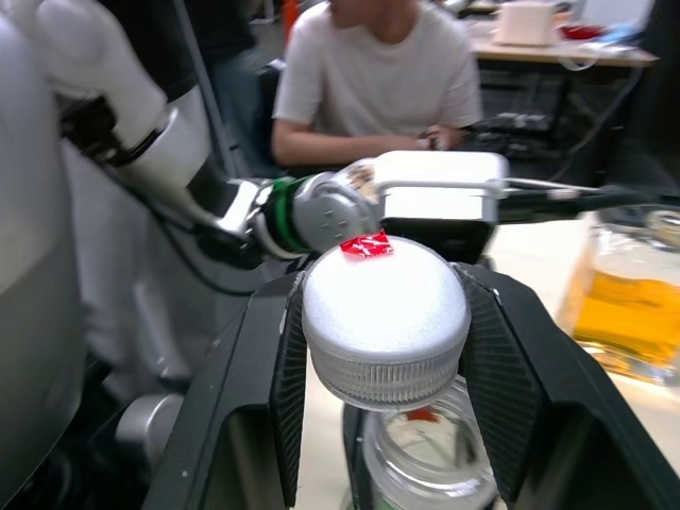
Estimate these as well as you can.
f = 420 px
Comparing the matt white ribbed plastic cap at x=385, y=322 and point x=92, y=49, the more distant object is point x=92, y=49.
